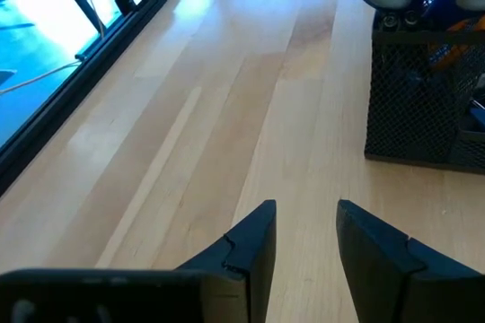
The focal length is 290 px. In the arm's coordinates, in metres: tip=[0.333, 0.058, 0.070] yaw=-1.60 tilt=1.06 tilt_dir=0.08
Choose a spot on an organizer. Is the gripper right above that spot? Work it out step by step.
Organizer: pixel (459, 90)
Spot straight below the gripper: (325, 282)
Error right in the image ≈ 0.084 m
Error up in the image ≈ 0.074 m
Image right, in the arm's axes = (cos(yaw), sin(yaw)) = (cos(-1.60), sin(-1.60)) = (-0.029, -1.000)
Image up, in the arm's axes = (-sin(yaw), cos(yaw)) = (1.000, -0.029)
Move = error right · image right + error up · image up = 0.084 · (-0.029, -1.000) + 0.074 · (1.000, -0.029) = (0.072, -0.086) m
Goal = tip + move = (0.333, 0.058) + (0.072, -0.086) = (0.405, -0.028) m
Distance to move = √(0.072² + (-0.086)²) = 0.112 m
Lined up (within 0.02 m)? 0.112 ≥ 0.02, so no
